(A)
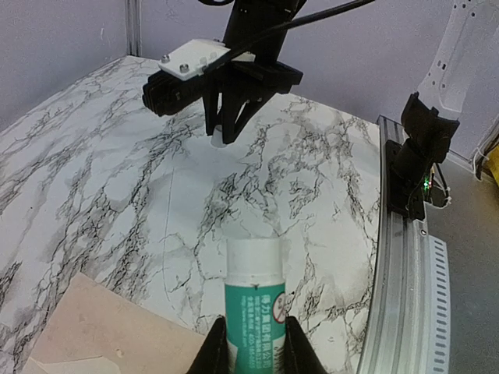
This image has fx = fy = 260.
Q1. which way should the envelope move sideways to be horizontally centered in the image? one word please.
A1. right

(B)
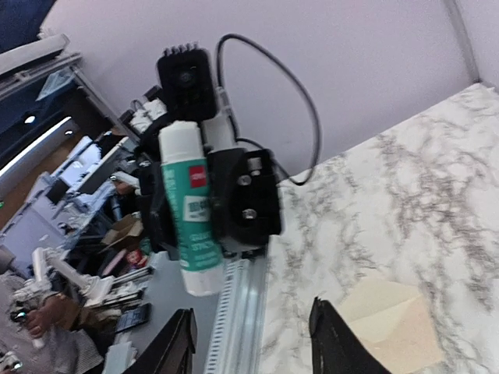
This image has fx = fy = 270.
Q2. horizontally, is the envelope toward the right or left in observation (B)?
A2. right

